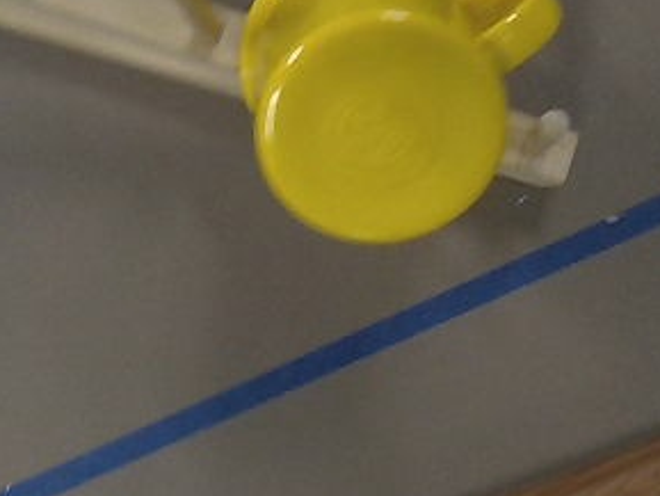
> Could you estimate how far the point at (x=133, y=254) is from the camera? In mm, please.
384
> What is the Euclidean distance between the point at (x=594, y=65) and the point at (x=94, y=179)? In mm, please.
185
> Give me the range from the camera to the point at (x=594, y=65). In mm, please.
391
> how far is the point at (x=389, y=122) from the point at (x=441, y=296) in real life
In mm, please.
169
> depth from camera for the point at (x=94, y=179)
In mm, please.
384
> What's the camera's distance to the point at (x=357, y=126)? In mm, please.
228
